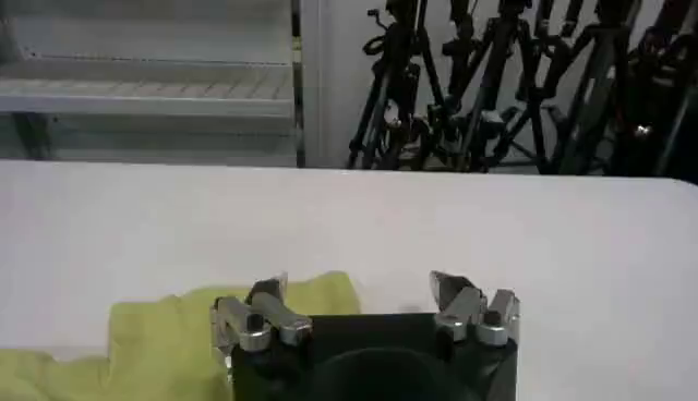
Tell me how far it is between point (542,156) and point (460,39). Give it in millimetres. Around 459 millimetres.
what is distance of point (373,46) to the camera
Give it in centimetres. Maybe 105.2 centimetres.
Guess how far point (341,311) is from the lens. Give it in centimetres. It's 23.8 centimetres away.
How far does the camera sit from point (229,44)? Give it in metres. 1.091 metres from the camera.
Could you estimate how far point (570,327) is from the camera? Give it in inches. Roughly 9.2 inches.
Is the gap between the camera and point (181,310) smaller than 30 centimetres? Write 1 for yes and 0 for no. 1
